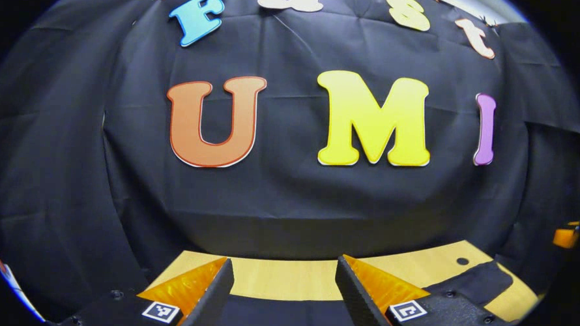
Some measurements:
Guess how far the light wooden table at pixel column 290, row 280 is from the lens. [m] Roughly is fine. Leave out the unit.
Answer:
0.49
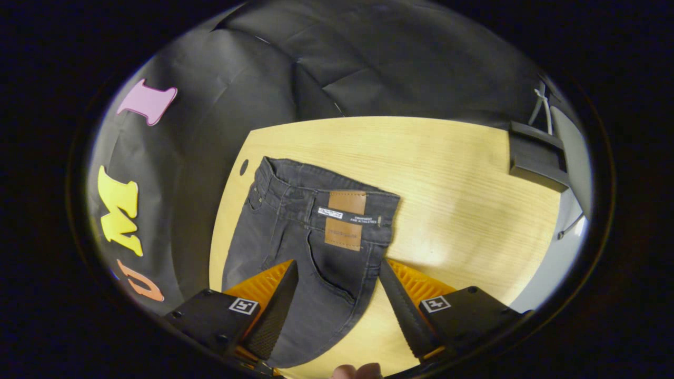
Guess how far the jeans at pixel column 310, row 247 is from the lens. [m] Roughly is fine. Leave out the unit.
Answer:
0.20
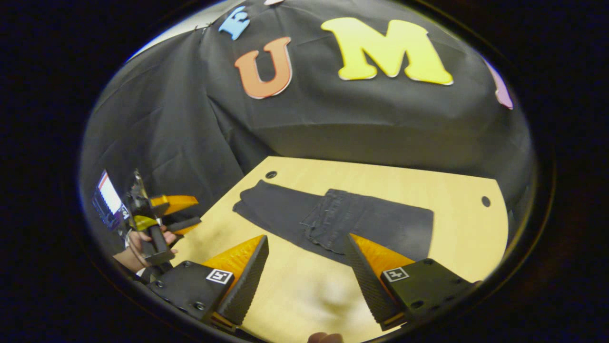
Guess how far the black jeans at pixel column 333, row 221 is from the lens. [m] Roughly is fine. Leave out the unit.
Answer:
0.34
